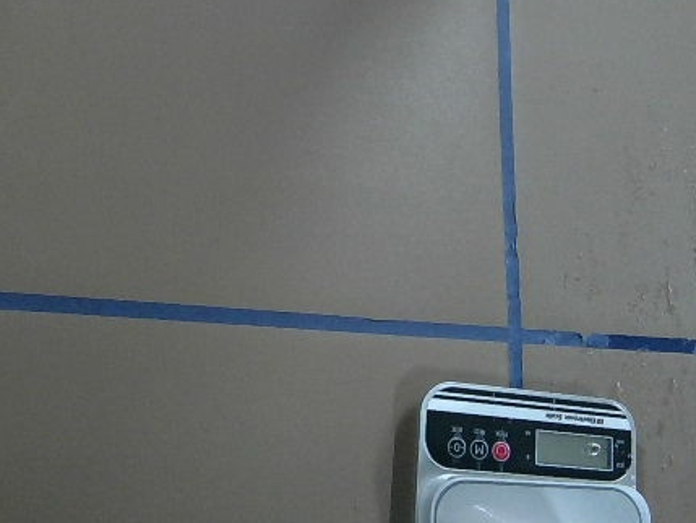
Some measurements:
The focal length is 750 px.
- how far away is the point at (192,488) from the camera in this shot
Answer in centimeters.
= 42.3
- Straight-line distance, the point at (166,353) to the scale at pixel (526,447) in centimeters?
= 22.6
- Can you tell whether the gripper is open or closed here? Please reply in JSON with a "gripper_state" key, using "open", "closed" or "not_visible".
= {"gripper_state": "not_visible"}
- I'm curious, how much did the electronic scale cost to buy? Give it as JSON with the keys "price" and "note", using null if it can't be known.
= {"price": null, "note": "The photo doesn't show what the scale cost, so I can't tell."}
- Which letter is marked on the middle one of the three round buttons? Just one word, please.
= M
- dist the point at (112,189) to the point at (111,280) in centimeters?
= 5.5
